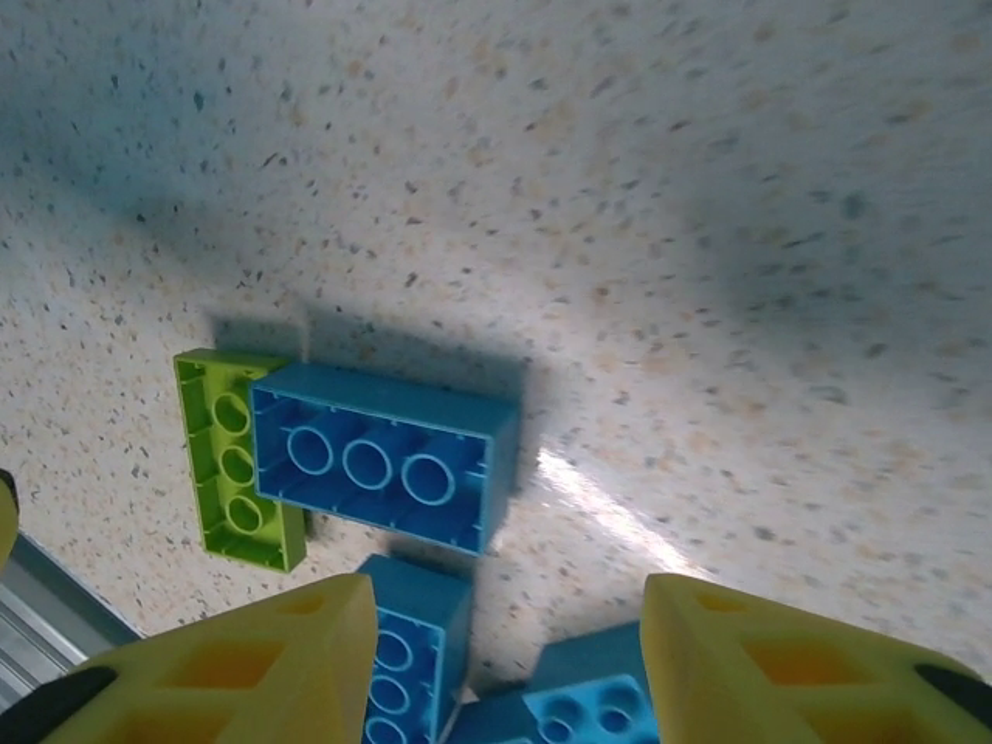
| forward gripper travel left to the blue lego at column 408, row 458 | 5.0 cm |
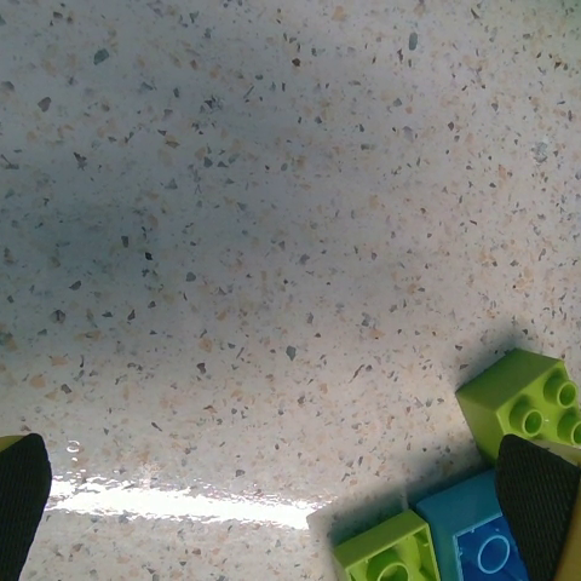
| forward gripper travel left to the square lime brick at column 393, row 551 | 3.2 cm |
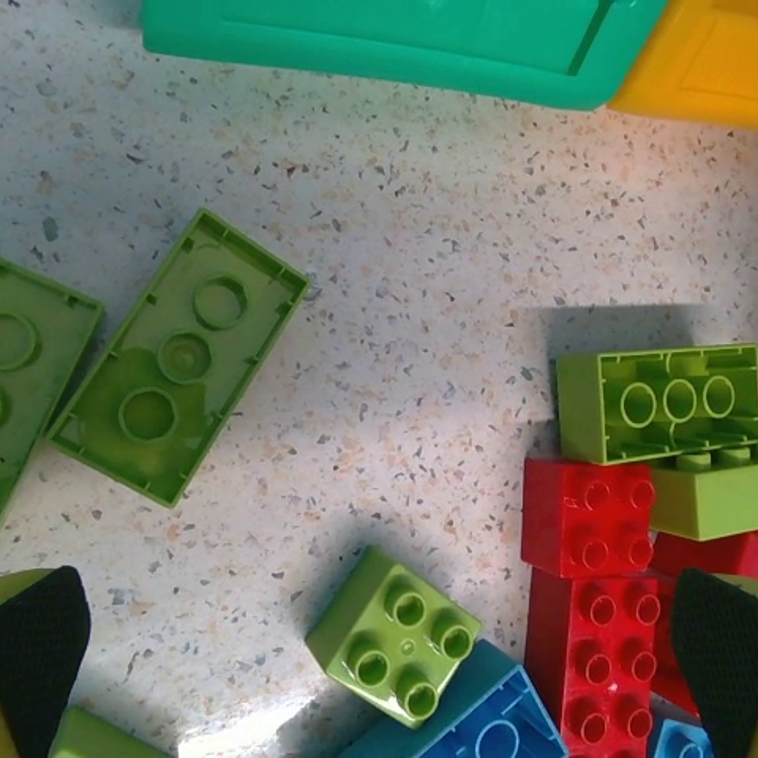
| forward gripper travel left to the lime square brick at column 390, row 638 | 3.9 cm |
